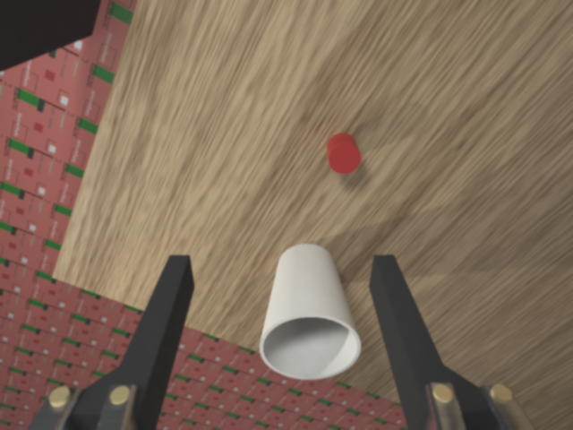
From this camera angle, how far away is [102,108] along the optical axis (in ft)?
3.618

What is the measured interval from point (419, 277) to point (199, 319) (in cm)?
25.8

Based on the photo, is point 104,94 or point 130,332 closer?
point 104,94

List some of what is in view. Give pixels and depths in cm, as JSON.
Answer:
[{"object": "cylinder", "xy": [343, 153], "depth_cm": 31.8}, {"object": "cup", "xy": [308, 337], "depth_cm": 38.2}]

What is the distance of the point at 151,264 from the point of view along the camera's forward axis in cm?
41.9

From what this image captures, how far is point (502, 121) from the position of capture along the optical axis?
0.327 meters

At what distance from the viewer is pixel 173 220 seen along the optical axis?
1.268 feet

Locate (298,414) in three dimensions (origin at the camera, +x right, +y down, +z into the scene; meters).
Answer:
(0.061, 1.002, 1.961)

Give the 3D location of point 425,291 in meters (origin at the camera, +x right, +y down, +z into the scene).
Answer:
(0.156, 0.086, 0.436)

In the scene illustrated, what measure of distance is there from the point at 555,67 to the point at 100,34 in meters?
1.032

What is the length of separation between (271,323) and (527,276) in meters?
0.293

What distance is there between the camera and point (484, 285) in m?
0.430

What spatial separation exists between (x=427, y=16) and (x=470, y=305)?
0.317m

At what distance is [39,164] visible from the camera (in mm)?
1202

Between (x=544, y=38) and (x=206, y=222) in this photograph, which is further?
(x=206, y=222)

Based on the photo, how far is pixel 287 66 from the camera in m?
0.304

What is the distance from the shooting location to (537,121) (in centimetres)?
32.6

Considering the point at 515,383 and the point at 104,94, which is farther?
the point at 104,94
